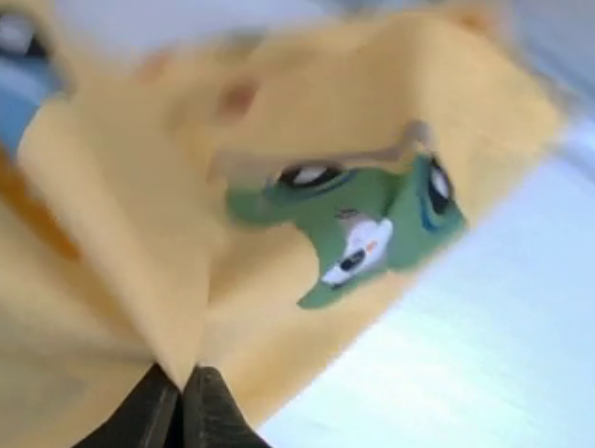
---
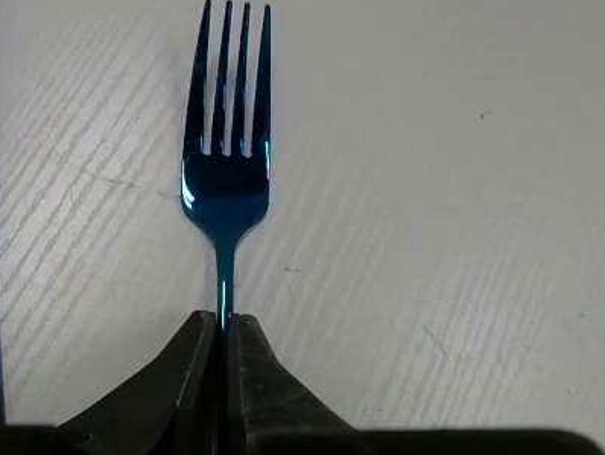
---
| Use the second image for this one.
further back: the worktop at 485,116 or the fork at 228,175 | The worktop |
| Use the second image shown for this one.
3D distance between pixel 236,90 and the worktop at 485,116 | 7.4cm |
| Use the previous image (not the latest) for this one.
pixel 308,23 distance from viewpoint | 30.3cm |
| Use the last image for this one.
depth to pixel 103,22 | 15.7cm |
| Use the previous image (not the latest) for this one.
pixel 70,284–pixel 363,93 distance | 11.1cm |
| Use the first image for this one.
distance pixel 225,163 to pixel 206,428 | 14.8cm |
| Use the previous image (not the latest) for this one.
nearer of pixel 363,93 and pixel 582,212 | Pixel 363,93 |
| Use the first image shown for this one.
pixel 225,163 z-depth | 24.2cm |
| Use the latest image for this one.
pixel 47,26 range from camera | 15.3cm |
